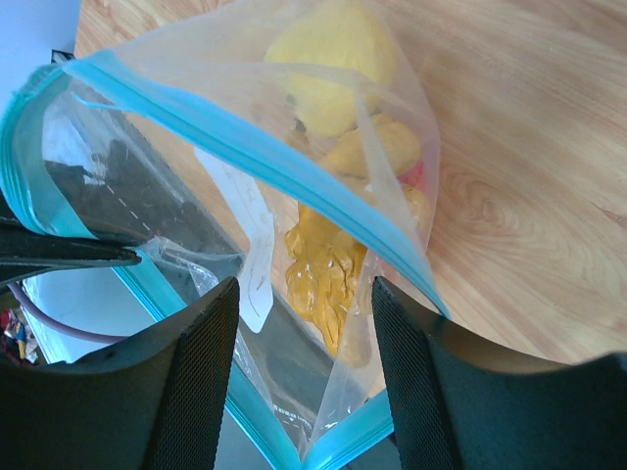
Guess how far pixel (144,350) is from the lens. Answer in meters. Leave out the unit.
0.08
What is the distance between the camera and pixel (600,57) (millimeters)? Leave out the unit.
176
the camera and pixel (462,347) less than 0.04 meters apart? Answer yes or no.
no
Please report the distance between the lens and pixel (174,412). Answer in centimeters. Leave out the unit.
8
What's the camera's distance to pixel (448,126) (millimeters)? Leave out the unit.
223
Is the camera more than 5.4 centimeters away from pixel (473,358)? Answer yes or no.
yes
